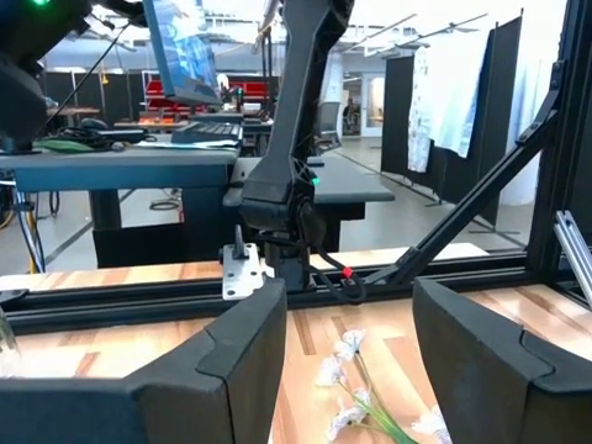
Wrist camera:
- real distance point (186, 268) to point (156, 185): 24.7 cm
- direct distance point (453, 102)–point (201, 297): 367.7 cm
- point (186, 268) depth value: 60.3 cm
